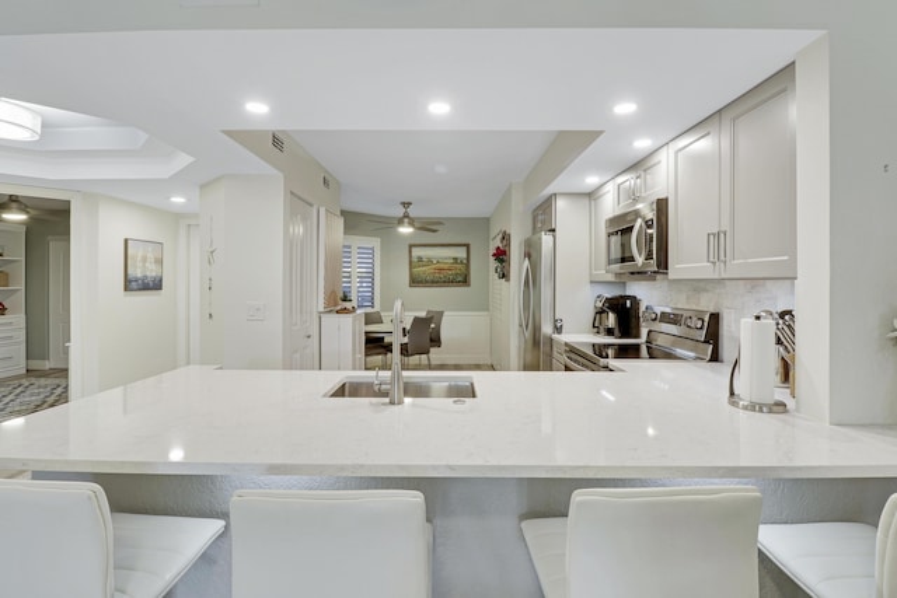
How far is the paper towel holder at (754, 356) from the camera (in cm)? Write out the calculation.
Edge pixels: (746, 317), (758, 412)
True size ≈ 32.9 cm
Size in the image = sqrt((758 - 746)^2 + (412 - 317)^2) = 96 px
Focal length ≈ 460 px
Distance from the camera = focal length * true size / size in the image = 460 * 32.9 / 96 = 157.6 cm
